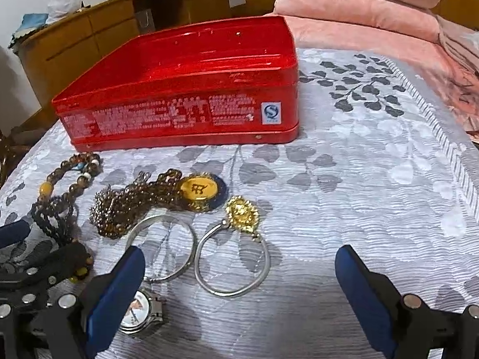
Looking at a see-through print of this image from behind, is the gold charm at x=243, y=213 to the left or right of the wristwatch?
A. right B. left
Answer: B.
Asked which side of the wristwatch the gold charm is on, which answer would be the truth, left or right?
A. right B. left
Answer: A.
